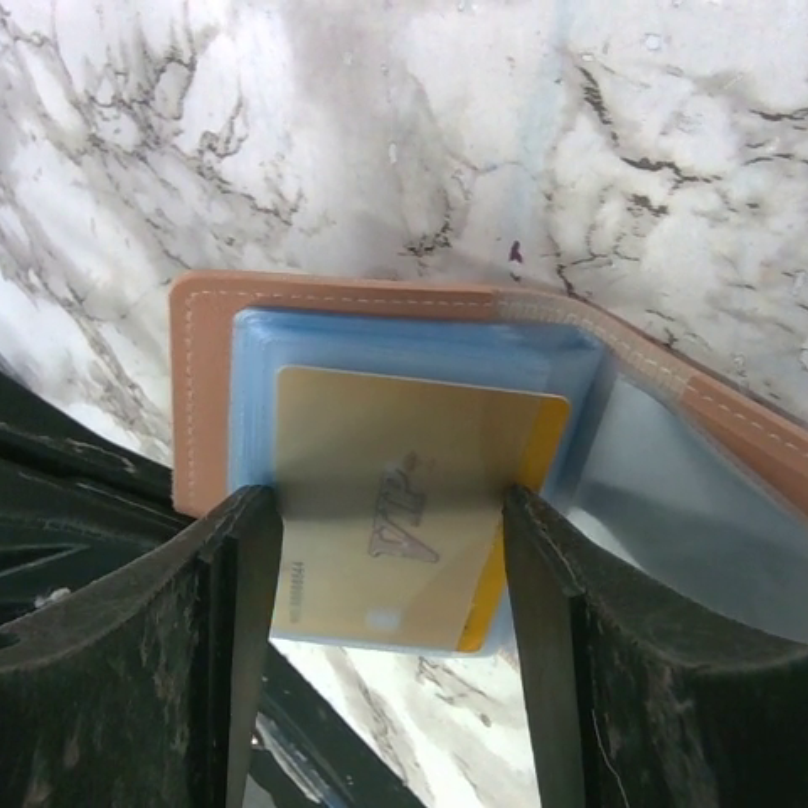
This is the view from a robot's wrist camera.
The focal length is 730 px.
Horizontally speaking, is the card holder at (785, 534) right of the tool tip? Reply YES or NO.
YES.
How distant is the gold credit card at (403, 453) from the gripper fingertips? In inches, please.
Distance is 0.6 inches.
